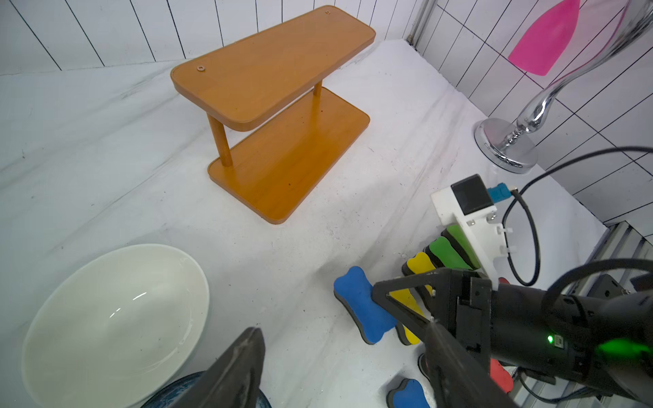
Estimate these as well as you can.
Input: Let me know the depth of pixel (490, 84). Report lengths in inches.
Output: 25.2 in
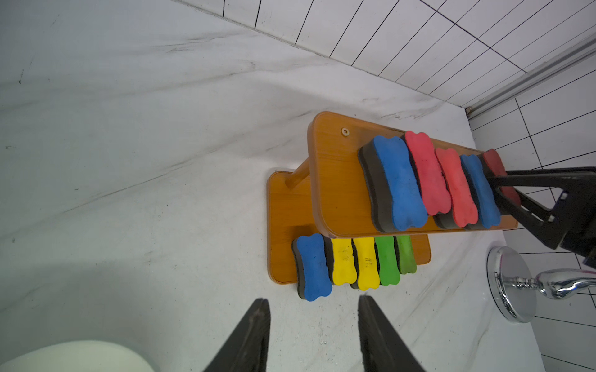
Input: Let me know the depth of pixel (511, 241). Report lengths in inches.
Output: 22.9 in
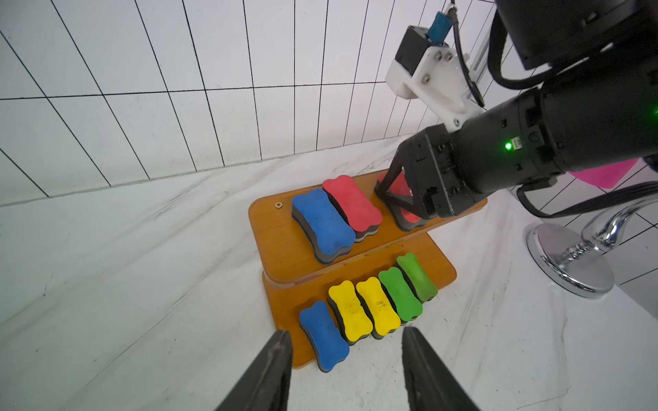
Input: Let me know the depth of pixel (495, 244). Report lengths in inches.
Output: 18.0 in
